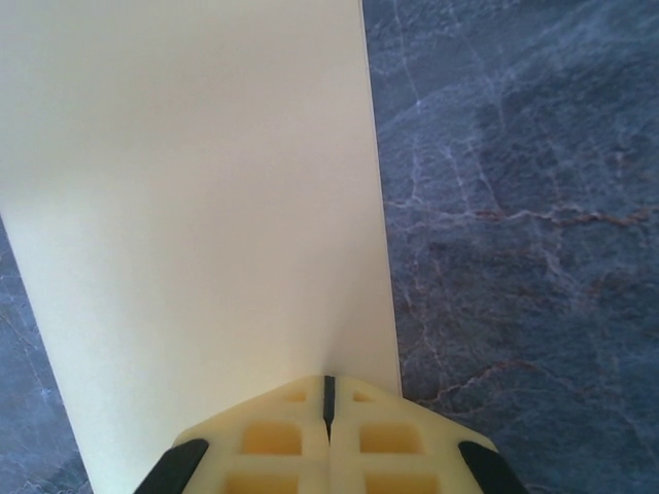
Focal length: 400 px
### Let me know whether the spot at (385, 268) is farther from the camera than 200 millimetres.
no

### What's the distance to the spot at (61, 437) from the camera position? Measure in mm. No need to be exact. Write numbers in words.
one hundred sixty-one millimetres

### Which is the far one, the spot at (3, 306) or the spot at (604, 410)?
the spot at (3, 306)

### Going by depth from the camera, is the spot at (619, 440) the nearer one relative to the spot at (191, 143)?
yes

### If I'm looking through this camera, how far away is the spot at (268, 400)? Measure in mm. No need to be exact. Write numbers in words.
seventy-seven millimetres

